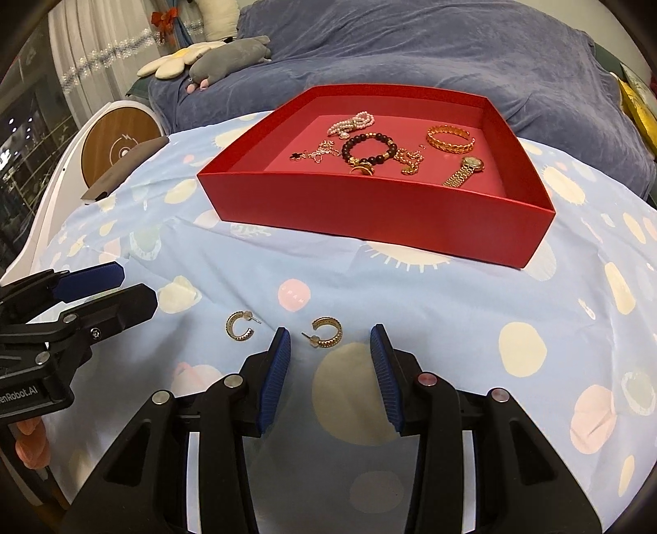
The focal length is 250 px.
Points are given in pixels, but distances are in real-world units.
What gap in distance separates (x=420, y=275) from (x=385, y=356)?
0.207 ft

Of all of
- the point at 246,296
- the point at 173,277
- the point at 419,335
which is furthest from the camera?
the point at 173,277

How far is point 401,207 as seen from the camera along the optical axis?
132mm

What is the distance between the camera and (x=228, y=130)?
1.115ft

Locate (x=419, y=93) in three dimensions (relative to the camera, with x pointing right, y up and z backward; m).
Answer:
(0.116, 0.221, -0.253)

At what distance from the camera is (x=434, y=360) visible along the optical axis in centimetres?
11.3

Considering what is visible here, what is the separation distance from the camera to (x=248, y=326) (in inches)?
5.41

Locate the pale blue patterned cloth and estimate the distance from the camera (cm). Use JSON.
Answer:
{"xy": [411, 296], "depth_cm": 13.5}

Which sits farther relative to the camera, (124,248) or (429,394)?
(124,248)

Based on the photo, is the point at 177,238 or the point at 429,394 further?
the point at 177,238

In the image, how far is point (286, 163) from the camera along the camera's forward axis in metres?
0.247

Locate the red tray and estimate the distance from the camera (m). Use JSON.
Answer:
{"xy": [370, 210], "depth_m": 0.142}

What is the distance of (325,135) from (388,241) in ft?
0.631

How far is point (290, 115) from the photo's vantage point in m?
0.264

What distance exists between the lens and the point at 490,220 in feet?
0.374

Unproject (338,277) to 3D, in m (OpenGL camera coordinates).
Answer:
(0.006, -0.006, -0.147)

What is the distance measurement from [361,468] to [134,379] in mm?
150

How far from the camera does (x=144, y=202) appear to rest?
25.7 cm

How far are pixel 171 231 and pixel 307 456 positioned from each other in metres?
0.206

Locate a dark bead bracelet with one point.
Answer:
(368, 148)
